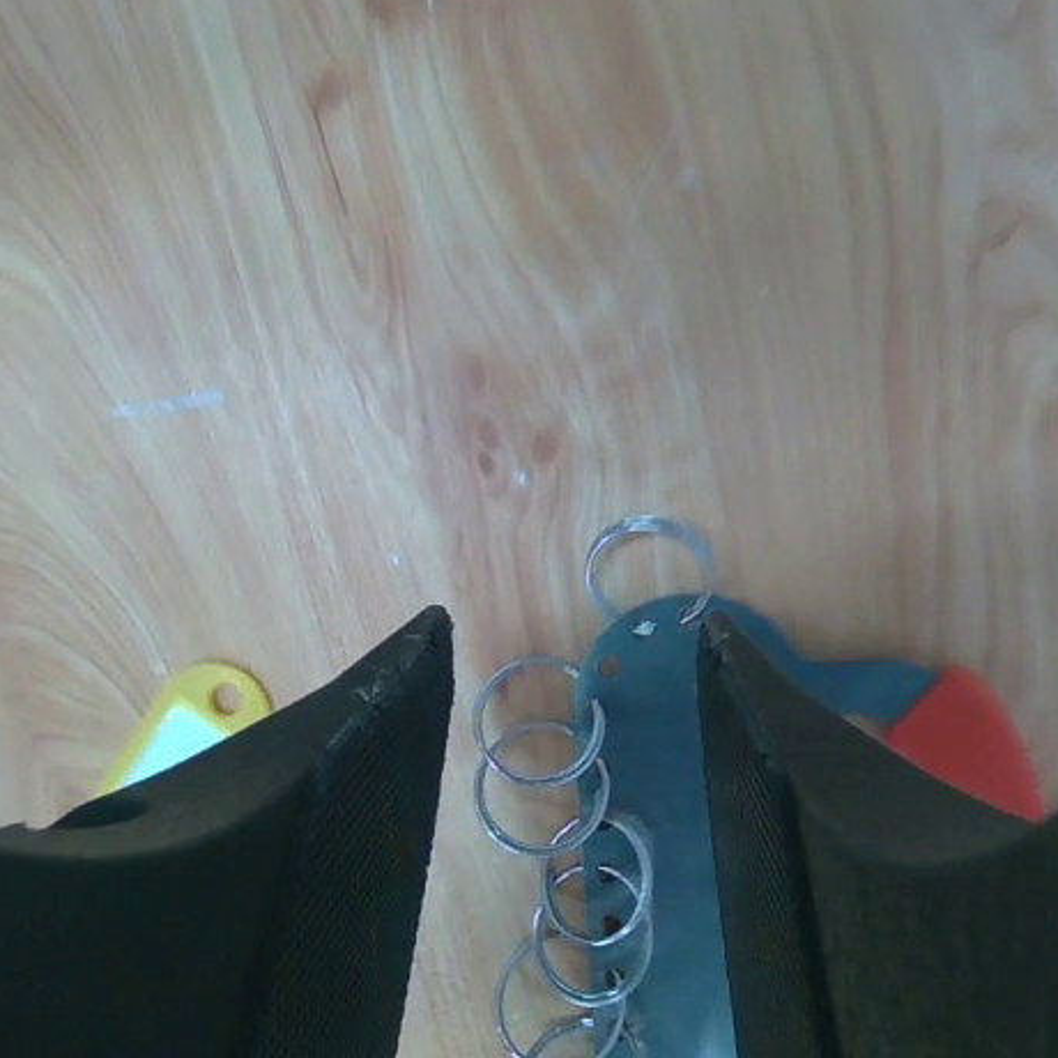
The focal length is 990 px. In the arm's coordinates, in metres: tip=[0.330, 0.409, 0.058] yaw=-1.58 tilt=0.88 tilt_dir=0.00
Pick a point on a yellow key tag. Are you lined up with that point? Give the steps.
Yellow key tag: at (210, 700)
Going straight down, the gripper lands at: (583, 607)
Error right in the image ≈ -0.071 m
Error up in the image ≈ -0.019 m
Image right, in the arm's axes = (cos(yaw), sin(yaw)) = (cos(-1.58), sin(-1.58)) = (-0.009, -1.000)
Image up, in the arm's axes = (-sin(yaw), cos(yaw)) = (1.000, -0.009)
Move = error right · image right + error up · image up = -0.071 · (-0.009, -1.000) + (-0.019) · (1.000, -0.009) = (-0.018, 0.071) m
Target = tip + move = (0.330, 0.409) + (-0.018, 0.071) = (0.312, 0.480) m
Distance to move = √((-0.018)² + 0.071²) = 0.073 m
Lined up (within 0.02 m)? 0.073 ≥ 0.02, so no
